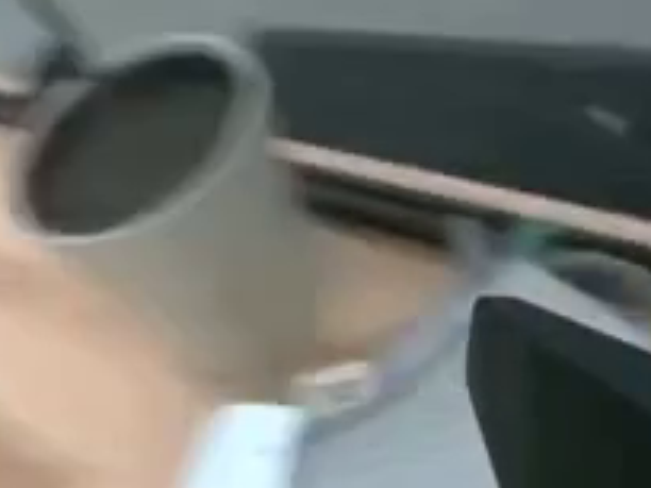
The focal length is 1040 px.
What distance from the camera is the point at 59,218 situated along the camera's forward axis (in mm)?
474

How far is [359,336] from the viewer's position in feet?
1.77

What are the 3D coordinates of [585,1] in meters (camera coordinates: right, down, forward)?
(0.442, -0.426, 1.896)

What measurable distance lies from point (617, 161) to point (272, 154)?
463mm

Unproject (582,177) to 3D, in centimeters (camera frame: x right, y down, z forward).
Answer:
(19.3, -5.4, 85.7)

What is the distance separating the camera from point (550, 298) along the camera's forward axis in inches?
14.36

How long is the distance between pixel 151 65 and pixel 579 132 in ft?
1.54

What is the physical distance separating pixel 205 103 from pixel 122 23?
2.00 metres

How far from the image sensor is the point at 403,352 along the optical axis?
1.211 ft

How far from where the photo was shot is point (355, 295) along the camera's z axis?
0.56 meters

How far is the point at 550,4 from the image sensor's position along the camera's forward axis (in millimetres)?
1929

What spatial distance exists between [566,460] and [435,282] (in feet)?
1.49

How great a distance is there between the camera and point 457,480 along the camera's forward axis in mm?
343

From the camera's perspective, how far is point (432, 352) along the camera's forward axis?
14.31 inches

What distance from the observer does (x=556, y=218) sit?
527 mm

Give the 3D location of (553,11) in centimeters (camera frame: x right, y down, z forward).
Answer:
(39.2, -41.5, 191.3)
